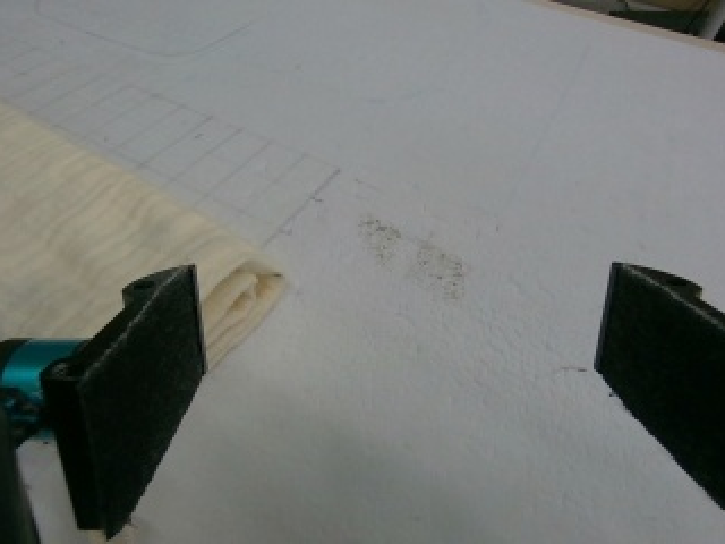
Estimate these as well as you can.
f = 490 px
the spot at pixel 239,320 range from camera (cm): 16.5
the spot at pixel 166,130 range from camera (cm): 24.2
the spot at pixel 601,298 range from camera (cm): 19.0
